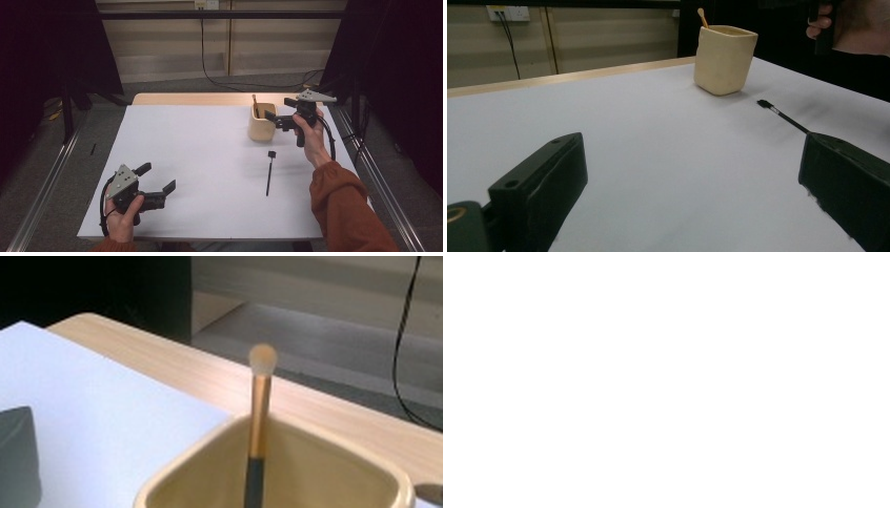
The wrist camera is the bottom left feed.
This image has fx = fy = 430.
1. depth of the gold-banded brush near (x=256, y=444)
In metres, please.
Around 0.182 metres.
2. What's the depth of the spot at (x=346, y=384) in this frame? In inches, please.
Around 64.8 inches.
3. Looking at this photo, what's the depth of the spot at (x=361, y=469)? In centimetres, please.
Around 16.8 centimetres.
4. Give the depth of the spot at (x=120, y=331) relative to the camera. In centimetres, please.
Around 58.3 centimetres.
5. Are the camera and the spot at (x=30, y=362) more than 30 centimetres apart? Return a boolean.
True
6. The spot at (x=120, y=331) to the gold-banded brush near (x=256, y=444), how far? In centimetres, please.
Around 44.1 centimetres.
